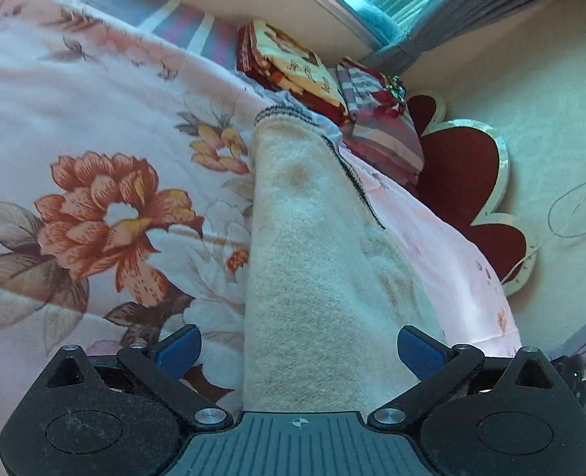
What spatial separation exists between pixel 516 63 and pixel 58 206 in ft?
7.574

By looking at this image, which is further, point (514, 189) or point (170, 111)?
point (514, 189)

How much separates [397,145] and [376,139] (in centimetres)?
12.5

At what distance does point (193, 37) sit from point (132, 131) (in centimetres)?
115.1

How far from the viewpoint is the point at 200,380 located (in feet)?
0.488

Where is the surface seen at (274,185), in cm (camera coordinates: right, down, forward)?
(-1.3, -3.7, 21.5)

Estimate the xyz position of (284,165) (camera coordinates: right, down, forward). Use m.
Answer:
(-0.007, -0.054, 0.225)

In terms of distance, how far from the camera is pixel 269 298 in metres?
0.161

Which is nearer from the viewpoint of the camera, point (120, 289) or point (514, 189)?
point (120, 289)

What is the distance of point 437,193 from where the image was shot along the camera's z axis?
158.5 centimetres

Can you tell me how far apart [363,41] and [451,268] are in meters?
1.727

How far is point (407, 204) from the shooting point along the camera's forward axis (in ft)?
1.765

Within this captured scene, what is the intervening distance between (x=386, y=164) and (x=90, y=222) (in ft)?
4.760

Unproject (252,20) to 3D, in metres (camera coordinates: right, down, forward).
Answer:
(-0.237, -1.235, 1.408)

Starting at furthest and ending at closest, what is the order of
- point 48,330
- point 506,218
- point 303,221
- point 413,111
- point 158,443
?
point 413,111 > point 506,218 > point 303,221 > point 48,330 > point 158,443

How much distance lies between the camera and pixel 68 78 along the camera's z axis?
167 mm

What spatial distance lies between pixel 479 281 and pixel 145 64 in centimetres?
79.3

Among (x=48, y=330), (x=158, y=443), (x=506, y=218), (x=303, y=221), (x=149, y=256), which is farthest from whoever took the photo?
(x=506, y=218)

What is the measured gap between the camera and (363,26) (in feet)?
5.215

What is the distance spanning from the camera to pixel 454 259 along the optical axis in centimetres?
59.3

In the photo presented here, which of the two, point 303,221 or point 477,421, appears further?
point 303,221

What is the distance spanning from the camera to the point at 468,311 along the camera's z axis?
1.676ft

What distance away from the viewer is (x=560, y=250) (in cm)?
105.3
